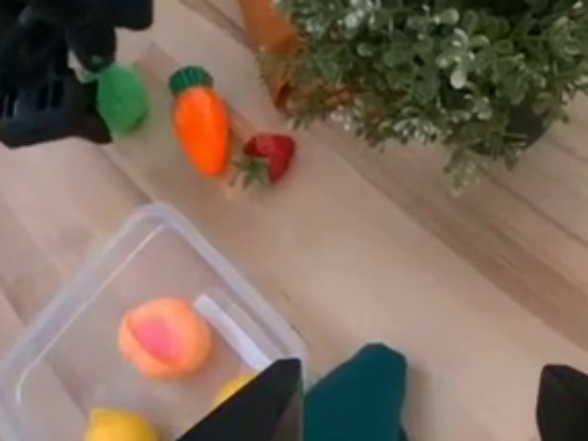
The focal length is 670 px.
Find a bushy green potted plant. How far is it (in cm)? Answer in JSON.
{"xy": [474, 9], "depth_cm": 27.4}
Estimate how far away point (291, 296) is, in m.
0.435
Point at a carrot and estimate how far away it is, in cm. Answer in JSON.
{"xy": [201, 128], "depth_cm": 47.4}
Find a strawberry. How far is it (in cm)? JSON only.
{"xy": [269, 148], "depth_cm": 45.5}
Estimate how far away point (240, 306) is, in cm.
44.4
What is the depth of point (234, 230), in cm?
47.1
